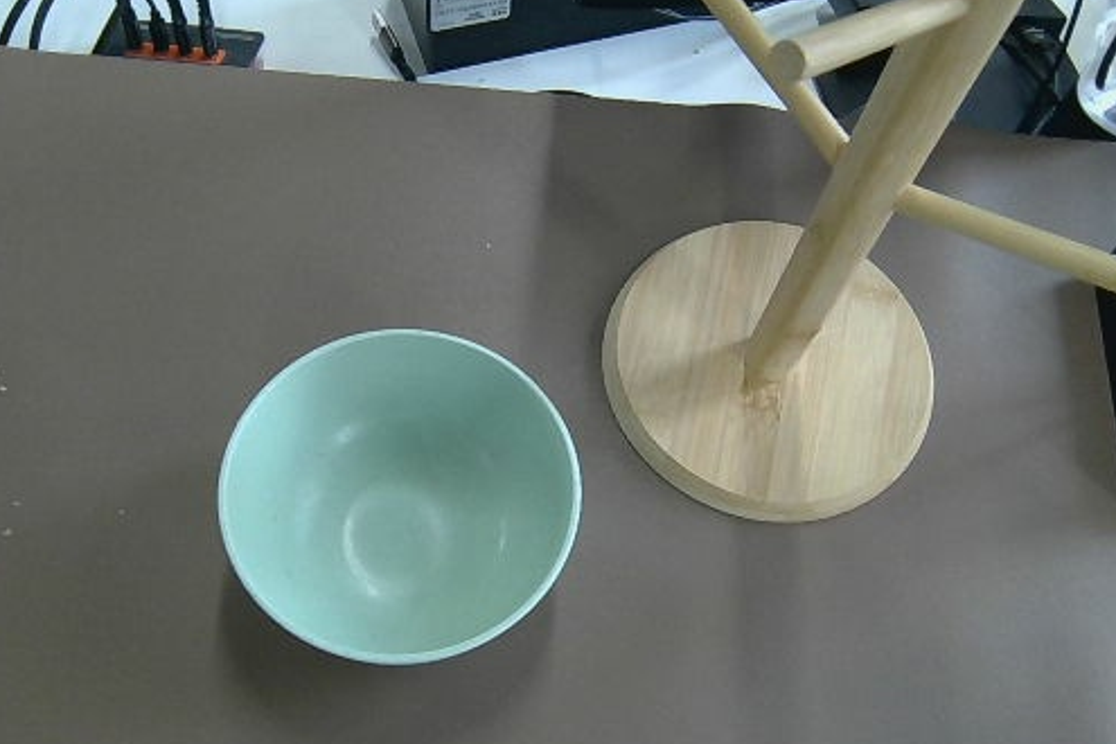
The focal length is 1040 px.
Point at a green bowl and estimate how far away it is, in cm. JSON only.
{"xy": [400, 501], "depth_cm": 43.2}
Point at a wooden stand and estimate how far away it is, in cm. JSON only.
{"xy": [765, 359], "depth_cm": 44.8}
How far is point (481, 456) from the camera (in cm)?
42.6
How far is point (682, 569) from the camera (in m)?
0.44
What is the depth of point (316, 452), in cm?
42.2
